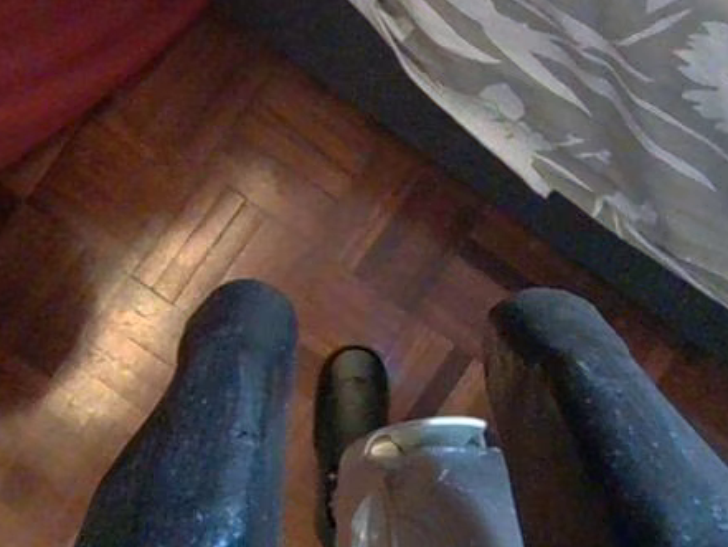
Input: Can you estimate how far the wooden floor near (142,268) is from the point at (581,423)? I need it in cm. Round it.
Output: 58 centimetres
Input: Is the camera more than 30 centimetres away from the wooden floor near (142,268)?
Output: yes
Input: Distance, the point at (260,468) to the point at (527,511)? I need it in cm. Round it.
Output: I get 4 centimetres.
